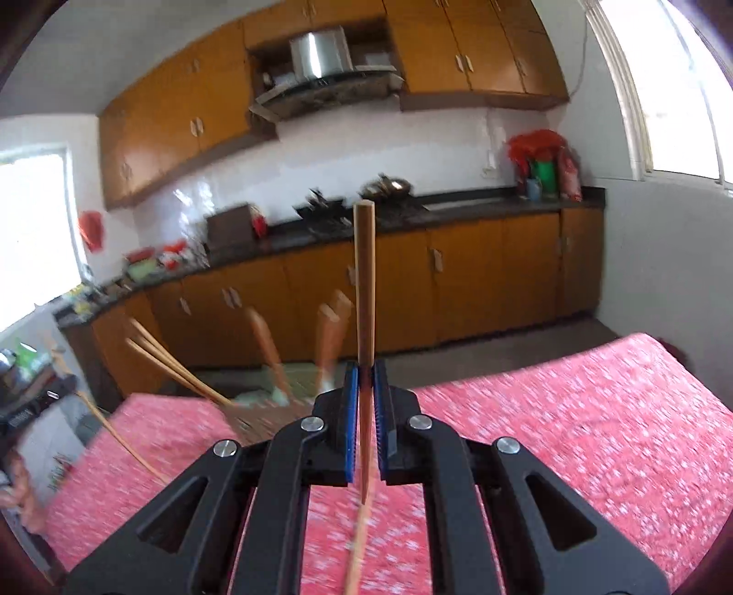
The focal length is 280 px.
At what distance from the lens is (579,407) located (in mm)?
307

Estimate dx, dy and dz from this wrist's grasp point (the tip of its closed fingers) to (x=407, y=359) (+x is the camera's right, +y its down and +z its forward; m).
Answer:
(0.232, 0.317, 1.438)

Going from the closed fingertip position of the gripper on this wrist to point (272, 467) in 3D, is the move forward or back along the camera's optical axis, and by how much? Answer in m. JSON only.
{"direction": "back", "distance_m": 0.071}

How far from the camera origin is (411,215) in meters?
1.467

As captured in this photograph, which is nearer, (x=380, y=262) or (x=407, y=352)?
(x=380, y=262)

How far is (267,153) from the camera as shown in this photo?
5.648 feet

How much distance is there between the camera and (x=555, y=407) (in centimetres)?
32.5

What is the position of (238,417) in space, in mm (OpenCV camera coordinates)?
(-141, 133, 270)

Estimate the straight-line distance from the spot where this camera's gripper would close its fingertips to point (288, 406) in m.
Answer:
0.168

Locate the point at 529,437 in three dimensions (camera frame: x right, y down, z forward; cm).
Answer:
(21.7, 18.5, 29.5)

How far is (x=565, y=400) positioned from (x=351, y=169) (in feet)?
5.828

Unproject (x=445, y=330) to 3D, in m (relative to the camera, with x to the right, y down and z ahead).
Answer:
(0.437, 0.183, 1.519)

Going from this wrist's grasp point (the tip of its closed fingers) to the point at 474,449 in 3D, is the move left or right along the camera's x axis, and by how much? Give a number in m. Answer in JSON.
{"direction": "right", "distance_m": 0.031}

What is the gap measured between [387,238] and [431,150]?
0.834 m

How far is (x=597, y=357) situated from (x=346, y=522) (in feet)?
1.626

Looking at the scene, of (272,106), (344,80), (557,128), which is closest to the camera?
(344,80)

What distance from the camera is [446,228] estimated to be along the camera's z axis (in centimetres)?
131.1

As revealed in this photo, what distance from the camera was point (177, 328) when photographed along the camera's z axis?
5.363 feet

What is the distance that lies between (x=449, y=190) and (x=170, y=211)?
2.226 metres

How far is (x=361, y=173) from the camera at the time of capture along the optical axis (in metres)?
1.748

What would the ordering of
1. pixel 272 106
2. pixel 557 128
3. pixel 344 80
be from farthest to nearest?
pixel 557 128
pixel 272 106
pixel 344 80

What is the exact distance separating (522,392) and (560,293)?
1.372 m

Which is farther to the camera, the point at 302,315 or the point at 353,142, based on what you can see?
the point at 353,142

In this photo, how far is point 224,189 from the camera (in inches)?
71.96

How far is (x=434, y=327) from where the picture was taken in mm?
1514

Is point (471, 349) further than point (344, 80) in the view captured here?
Yes
